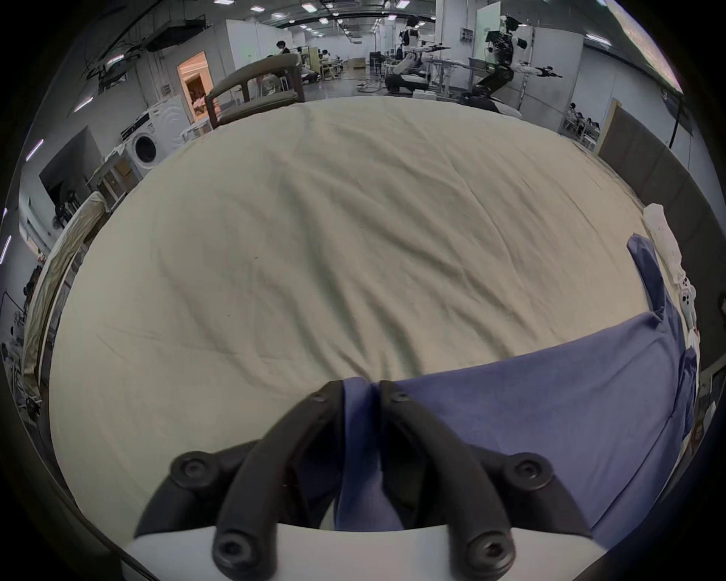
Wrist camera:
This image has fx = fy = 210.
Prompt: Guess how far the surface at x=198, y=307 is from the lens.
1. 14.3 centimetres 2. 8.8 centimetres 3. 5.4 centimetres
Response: 1

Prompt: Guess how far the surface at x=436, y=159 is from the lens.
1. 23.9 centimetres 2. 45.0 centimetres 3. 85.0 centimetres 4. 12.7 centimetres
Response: 1

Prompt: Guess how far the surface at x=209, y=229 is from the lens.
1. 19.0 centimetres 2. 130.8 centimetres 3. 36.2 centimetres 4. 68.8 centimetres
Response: 1

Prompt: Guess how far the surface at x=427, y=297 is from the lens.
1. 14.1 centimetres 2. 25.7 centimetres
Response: 1

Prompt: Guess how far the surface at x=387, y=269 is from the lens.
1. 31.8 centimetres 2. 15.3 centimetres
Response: 2

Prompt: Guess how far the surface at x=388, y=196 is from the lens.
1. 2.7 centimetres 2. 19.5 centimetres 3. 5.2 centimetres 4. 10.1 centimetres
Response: 2

